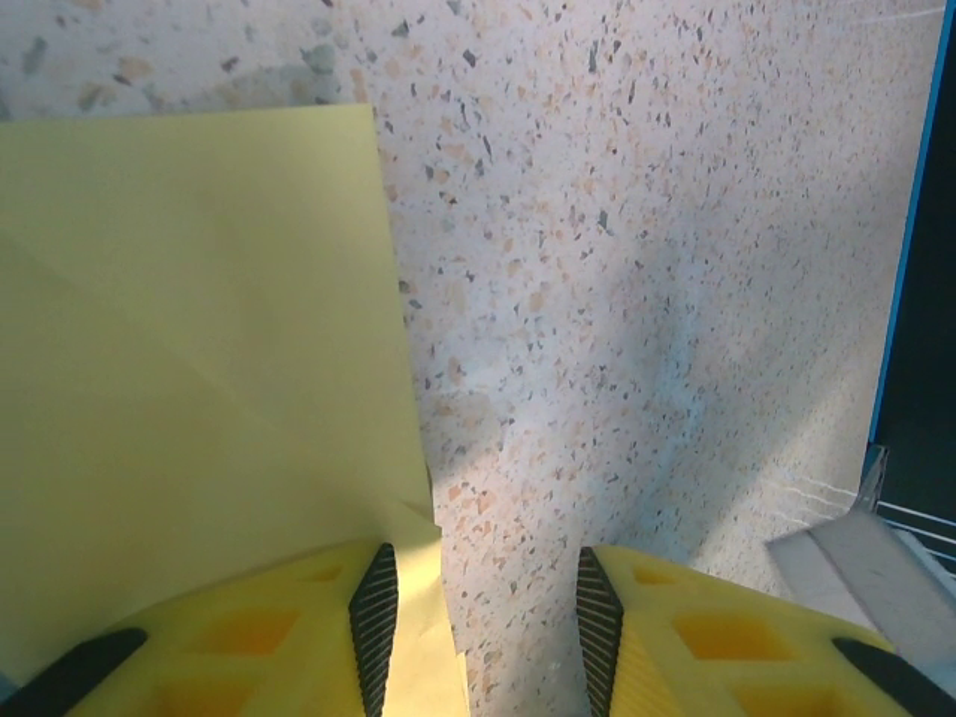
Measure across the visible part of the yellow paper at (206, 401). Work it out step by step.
Physical size ≈ 5.6 cm
Opposite edges: (192, 117), (215, 579)
Size in the image = √((215 - 192)² + (579 - 117)²) = 463 px
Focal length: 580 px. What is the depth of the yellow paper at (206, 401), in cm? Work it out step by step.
Distance = focal length · physical size / size in the image = 580 · 5.6 / 463 = 7.0 cm
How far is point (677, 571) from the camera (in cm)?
7.8
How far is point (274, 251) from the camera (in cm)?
7.3
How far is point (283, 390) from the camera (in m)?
0.077
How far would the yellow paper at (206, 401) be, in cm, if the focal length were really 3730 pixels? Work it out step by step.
Distance = focal length · physical size / size in the image = 3730 · 5.6 / 463 = 45.1 cm
